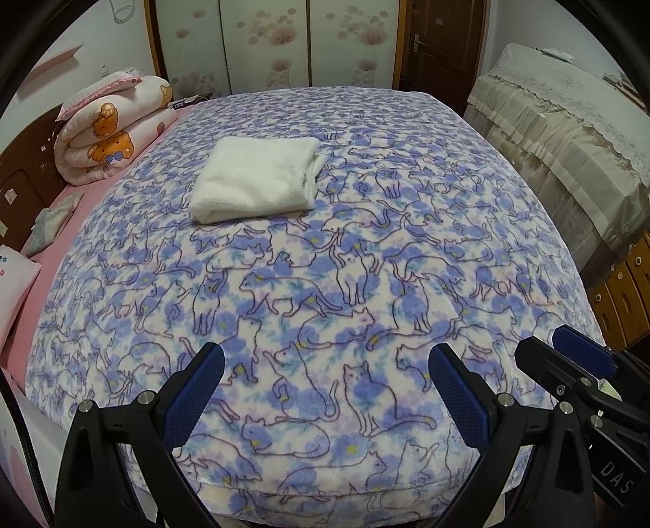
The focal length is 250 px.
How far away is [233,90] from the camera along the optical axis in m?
1.615

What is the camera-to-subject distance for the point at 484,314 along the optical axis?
1.179 ft

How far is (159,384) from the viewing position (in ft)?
0.936

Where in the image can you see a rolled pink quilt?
(110, 130)

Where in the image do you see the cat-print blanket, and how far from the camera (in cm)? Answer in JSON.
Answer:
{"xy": [366, 244], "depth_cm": 44.9}

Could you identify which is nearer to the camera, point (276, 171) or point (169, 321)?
point (169, 321)

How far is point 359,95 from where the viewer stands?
1050mm

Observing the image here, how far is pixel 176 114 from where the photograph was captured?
103.2 centimetres

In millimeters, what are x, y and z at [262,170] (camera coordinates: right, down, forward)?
(-132, -228, 499)

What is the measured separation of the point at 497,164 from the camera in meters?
0.623

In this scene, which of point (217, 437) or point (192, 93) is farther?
point (192, 93)

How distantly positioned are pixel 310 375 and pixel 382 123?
0.886m

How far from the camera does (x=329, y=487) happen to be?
22.4cm

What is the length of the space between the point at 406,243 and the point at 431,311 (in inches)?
5.71

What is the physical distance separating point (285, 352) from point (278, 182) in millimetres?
329

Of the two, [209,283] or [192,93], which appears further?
[192,93]

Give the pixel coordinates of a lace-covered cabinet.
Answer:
[549, 118]

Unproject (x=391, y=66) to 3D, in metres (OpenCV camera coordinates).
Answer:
(0.546, -1.690, 1.430)

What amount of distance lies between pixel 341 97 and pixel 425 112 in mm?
425

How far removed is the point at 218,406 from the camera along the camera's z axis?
0.284 metres
